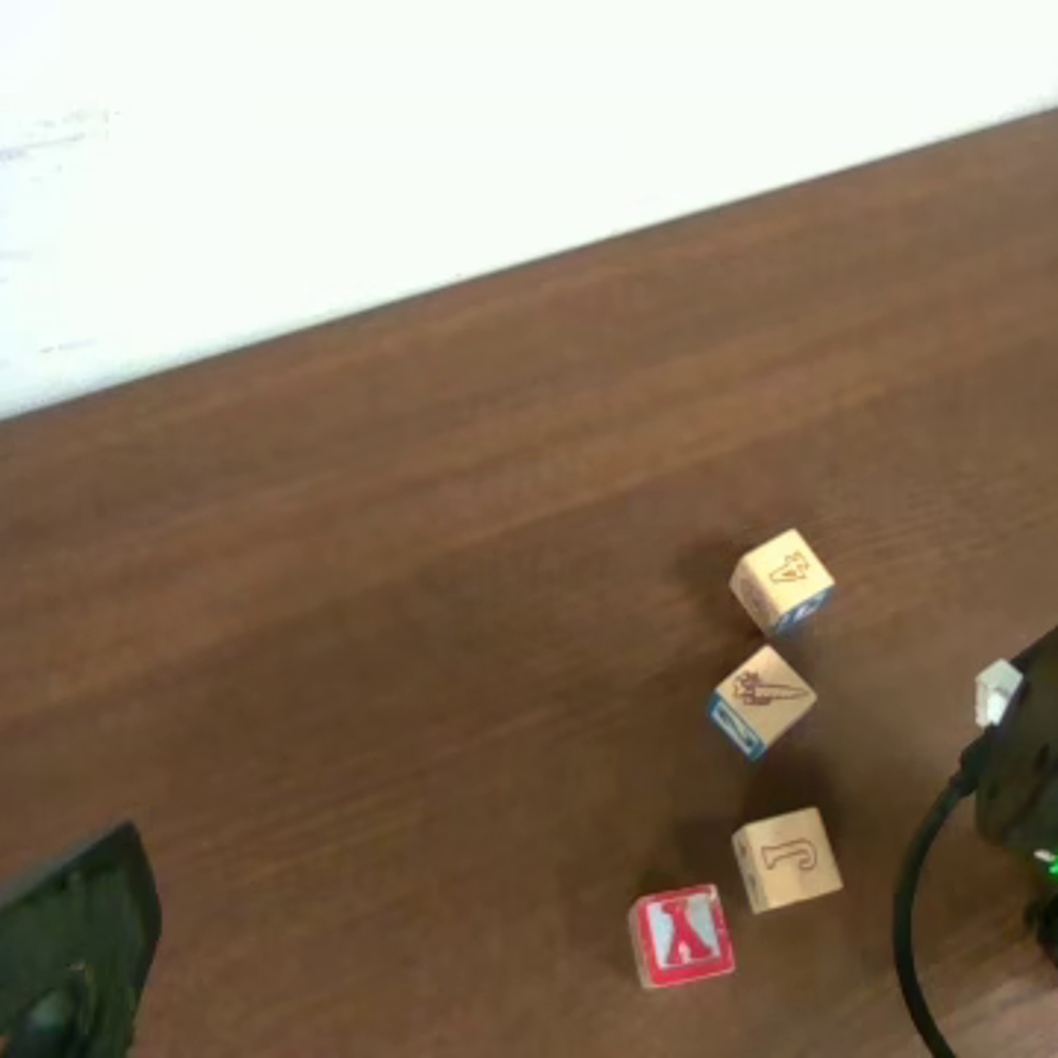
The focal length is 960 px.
How wide is the red-marked cube from the gripper's point of view (cm)? Answer: 3.3
